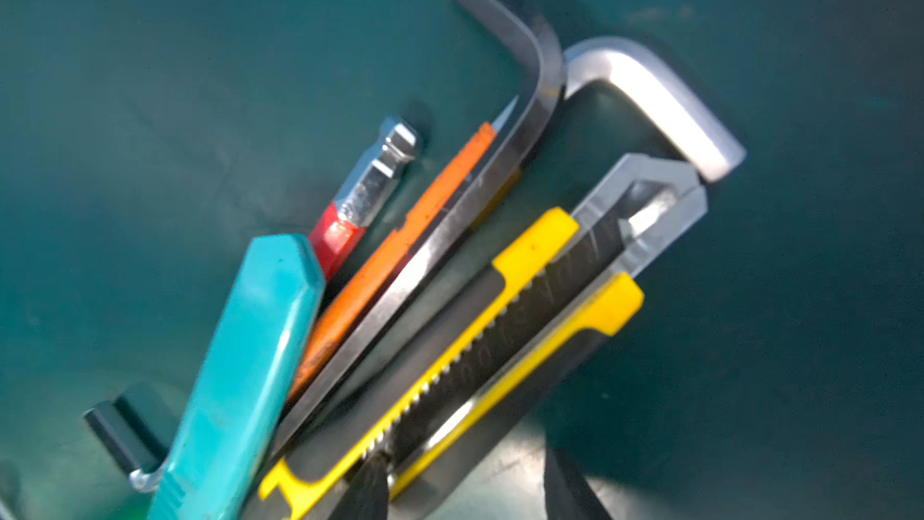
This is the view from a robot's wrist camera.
From the camera's view, which way would the silver hex key seen at (x=659, y=104) have to be slid to move it toward the gripper, left or right?
Answer: Left
If only the right half of the picture were blacked out, would the silver hex key seen at (x=659, y=104) be mostly blacked out too?
Answer: Yes
